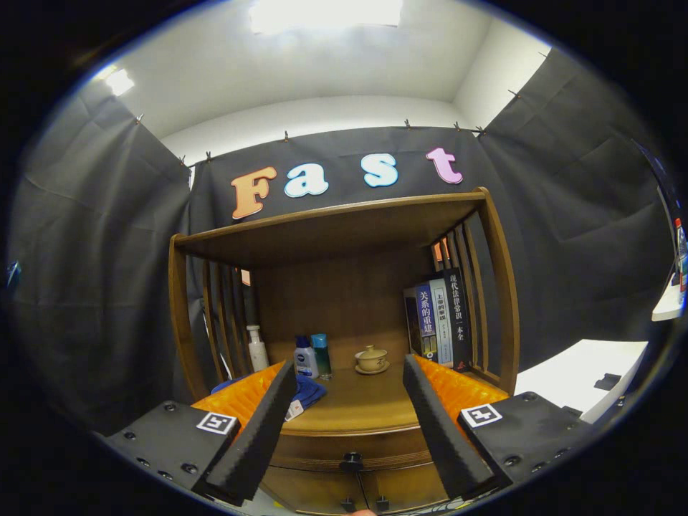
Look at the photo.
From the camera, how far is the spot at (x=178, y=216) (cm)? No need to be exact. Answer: Close to 109 cm.
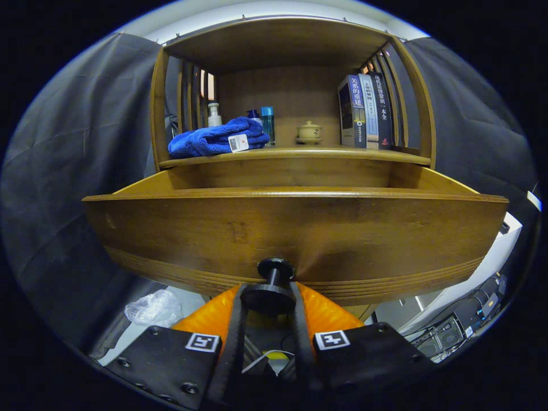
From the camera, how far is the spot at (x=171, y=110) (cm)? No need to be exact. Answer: Close to 93 cm.
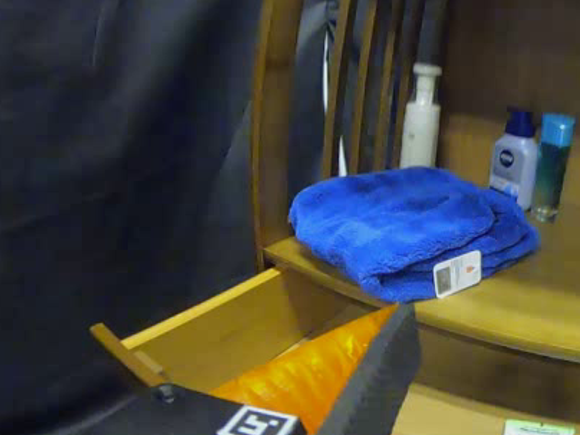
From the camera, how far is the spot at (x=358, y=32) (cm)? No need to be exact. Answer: Close to 47 cm.
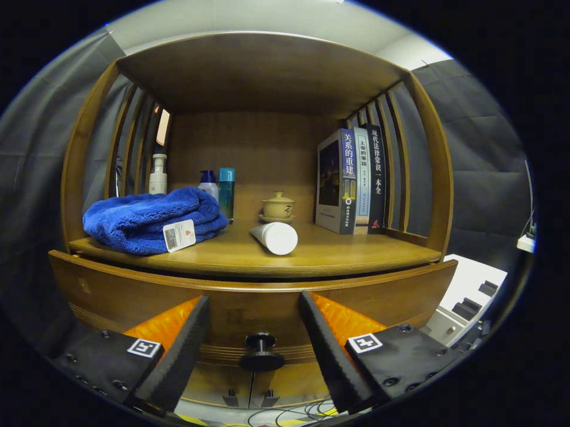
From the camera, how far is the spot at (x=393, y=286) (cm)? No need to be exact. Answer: Close to 16 cm.
